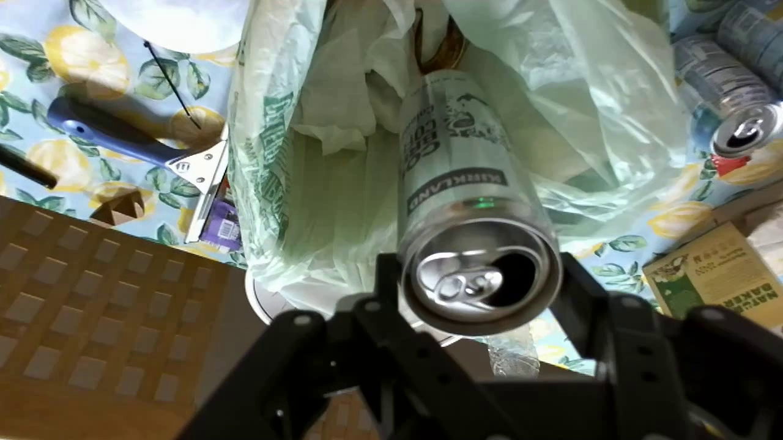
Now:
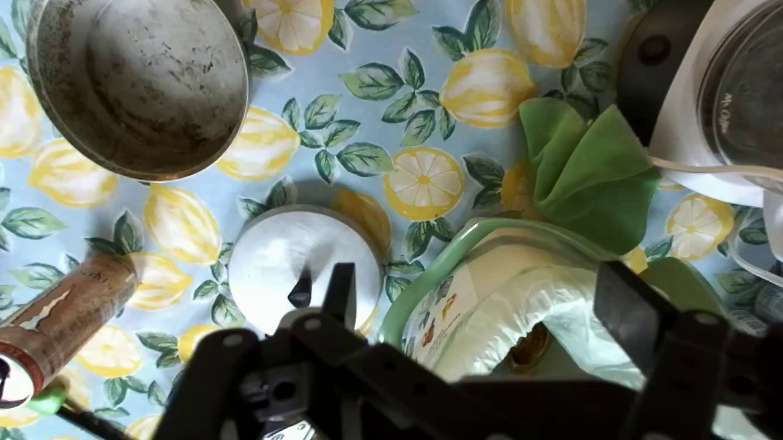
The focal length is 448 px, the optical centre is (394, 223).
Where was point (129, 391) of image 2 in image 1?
[11, 110]
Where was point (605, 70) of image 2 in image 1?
out of view
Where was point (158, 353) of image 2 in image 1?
[25, 63]
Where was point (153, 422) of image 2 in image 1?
[51, 148]
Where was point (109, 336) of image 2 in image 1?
out of view
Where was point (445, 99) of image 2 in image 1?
out of view
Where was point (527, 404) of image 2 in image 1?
on the gripper
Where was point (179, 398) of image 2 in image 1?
on the gripper
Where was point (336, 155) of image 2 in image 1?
out of view
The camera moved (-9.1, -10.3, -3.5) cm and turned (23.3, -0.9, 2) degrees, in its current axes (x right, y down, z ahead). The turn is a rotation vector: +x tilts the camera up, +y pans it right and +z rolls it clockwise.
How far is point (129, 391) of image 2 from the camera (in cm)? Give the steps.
Same point in image 1: (11, 110)
Lens distortion: small
Corrected for the turn = (11, 110) rotated by (-23.3, 0.9, -2) degrees = (27, 308)
Parallax in x = 27 - 129 = -102 px
Pixels from centre = 27 - 394 = -367 px
Depth = (focal length · move right - pixels from centre · move ahead) / parallax = (448 · (-9.1) - (-367) · (-3.5)) / (-102) = (-4076.8 - 1284.5) / (-102) = -5361.3 / (-102) = 52.6 cm
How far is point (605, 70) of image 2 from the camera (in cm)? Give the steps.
Same point in image 1: out of view, so can't triangulate
Estimated depth ≈ 39.9 cm
